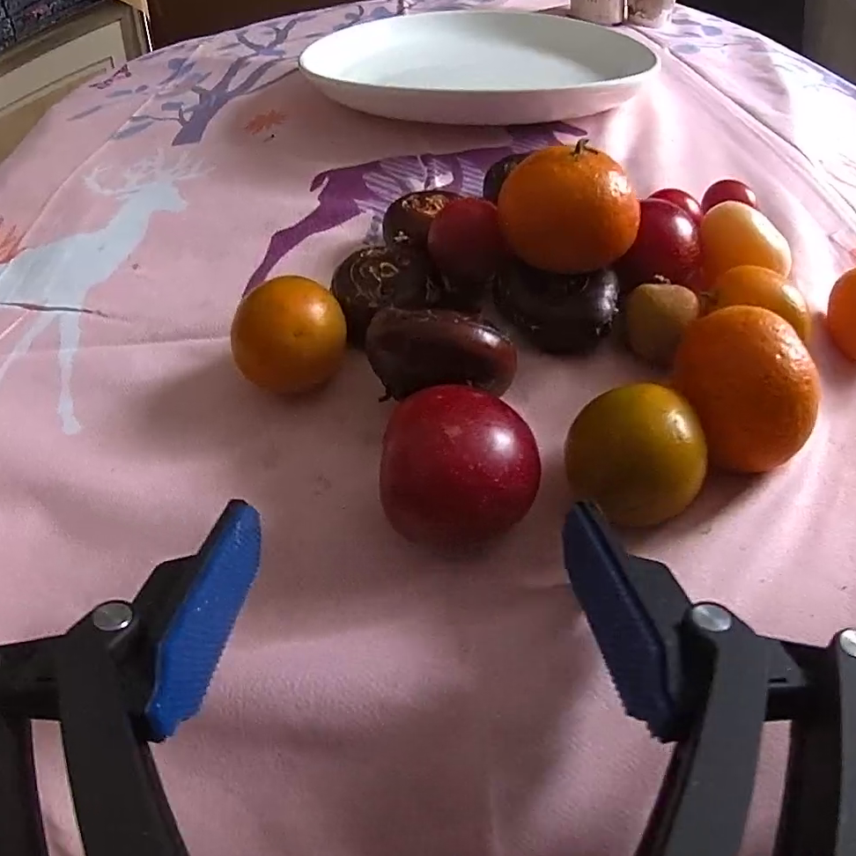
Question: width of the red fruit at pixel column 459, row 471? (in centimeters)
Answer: 3.7 cm wide.

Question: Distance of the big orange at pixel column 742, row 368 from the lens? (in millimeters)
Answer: It's about 118 mm away.

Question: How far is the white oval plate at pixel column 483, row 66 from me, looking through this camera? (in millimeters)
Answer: Close to 377 mm.

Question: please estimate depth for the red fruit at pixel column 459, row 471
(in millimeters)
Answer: 114 mm, roughly.

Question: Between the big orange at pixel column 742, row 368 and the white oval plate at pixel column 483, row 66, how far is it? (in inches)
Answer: It comes to 14.0 in.

